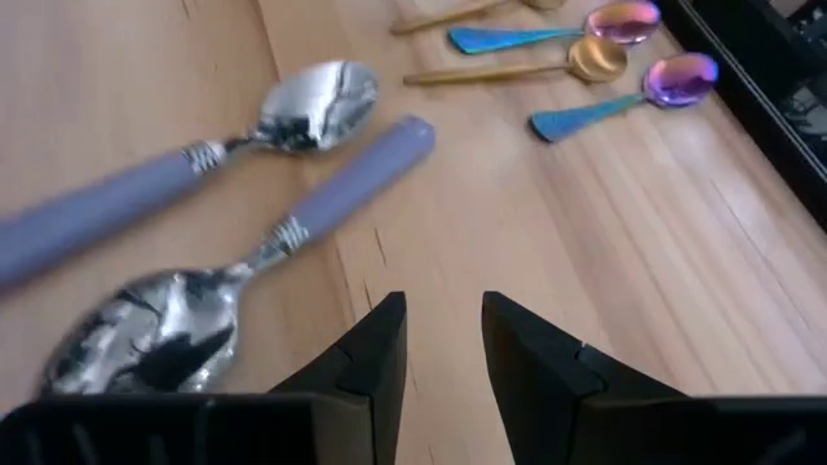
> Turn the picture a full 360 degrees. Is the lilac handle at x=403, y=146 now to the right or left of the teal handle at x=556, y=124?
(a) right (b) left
b
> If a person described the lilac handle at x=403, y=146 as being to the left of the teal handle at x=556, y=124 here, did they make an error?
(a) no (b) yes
a
